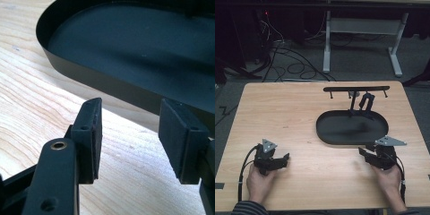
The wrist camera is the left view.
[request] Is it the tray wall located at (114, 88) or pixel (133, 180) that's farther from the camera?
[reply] the tray wall located at (114, 88)
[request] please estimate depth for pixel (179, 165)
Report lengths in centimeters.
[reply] 7.7 centimeters
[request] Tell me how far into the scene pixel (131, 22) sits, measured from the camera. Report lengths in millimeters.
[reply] 235 millimeters
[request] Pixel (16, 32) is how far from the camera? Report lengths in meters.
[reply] 0.274 meters
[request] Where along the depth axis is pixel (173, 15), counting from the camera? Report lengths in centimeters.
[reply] 22.8 centimeters
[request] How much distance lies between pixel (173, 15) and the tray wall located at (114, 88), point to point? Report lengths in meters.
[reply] 0.135 meters
